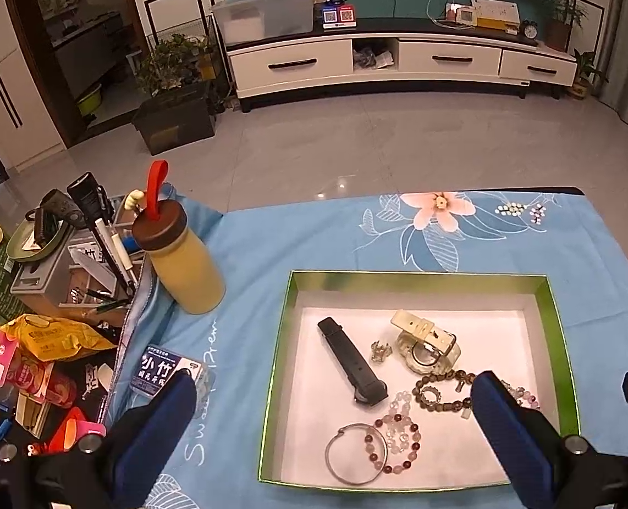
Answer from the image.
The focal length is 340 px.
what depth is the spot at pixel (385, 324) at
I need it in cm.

36.3

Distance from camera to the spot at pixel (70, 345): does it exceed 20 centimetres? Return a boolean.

True

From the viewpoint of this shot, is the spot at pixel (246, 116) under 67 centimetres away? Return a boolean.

False

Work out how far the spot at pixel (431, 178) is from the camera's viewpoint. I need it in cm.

121.5

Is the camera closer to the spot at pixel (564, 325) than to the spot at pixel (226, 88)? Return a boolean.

True

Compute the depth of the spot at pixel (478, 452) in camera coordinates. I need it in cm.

25.8

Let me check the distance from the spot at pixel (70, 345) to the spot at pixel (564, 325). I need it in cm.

60.6

